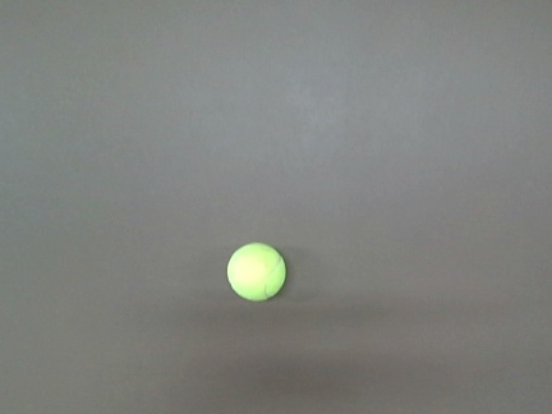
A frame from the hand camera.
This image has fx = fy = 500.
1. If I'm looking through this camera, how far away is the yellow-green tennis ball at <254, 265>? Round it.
Roughly 21 inches
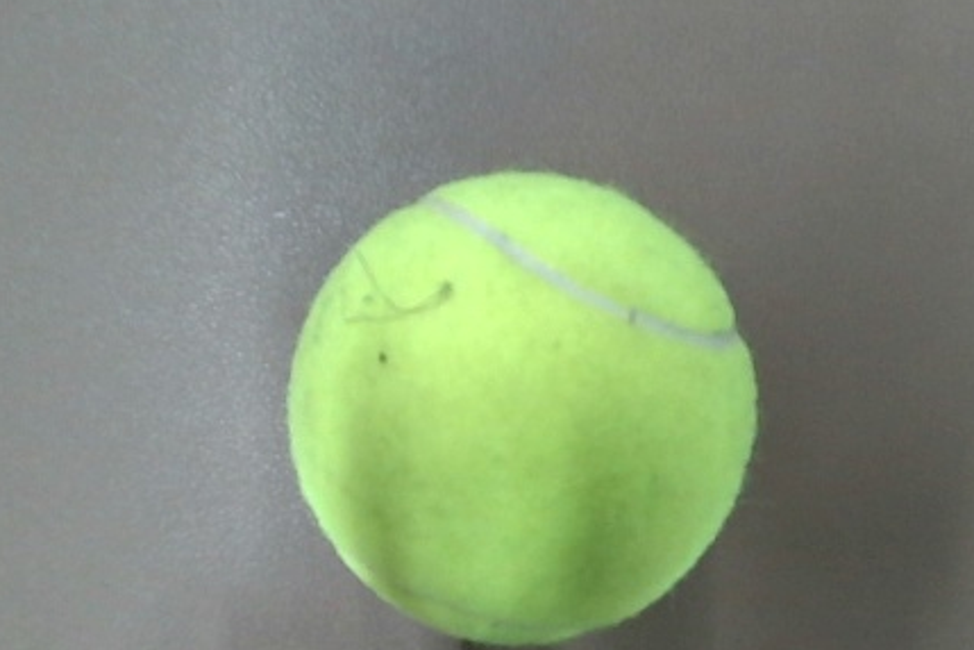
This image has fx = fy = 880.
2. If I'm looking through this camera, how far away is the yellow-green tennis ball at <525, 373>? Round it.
Roughly 4 inches
